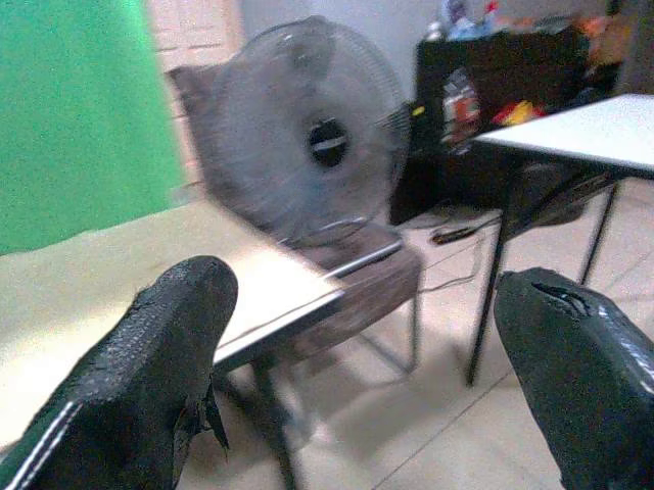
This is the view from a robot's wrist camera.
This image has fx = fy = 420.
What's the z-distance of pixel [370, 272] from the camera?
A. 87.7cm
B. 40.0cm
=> A
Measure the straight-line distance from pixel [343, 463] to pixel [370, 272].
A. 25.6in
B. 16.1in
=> B
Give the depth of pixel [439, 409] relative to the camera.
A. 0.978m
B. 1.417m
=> A
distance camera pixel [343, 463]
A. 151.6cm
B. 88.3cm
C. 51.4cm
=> B
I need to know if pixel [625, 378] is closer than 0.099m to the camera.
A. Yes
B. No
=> A
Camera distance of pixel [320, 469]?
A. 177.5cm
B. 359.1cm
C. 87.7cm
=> C
